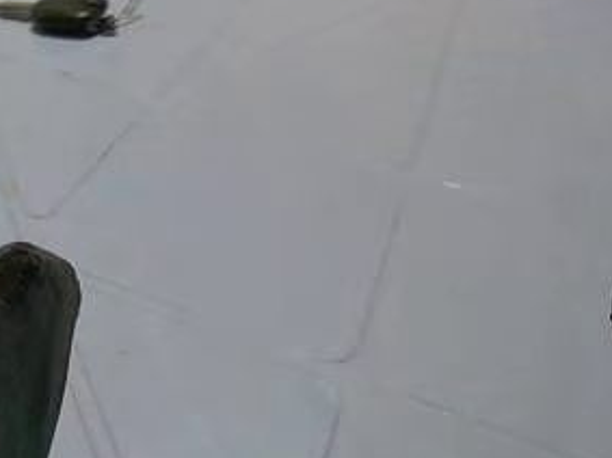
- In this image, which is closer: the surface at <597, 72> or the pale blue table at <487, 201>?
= pale blue table at <487, 201>
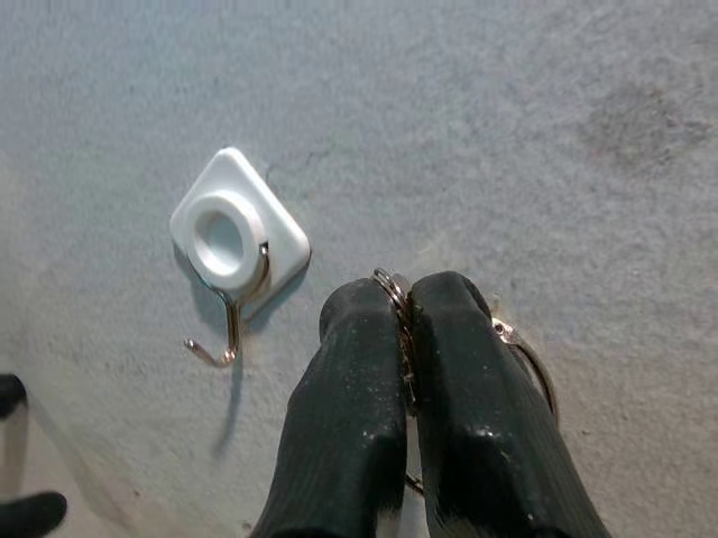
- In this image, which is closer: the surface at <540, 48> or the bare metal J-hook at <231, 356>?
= surface at <540, 48>
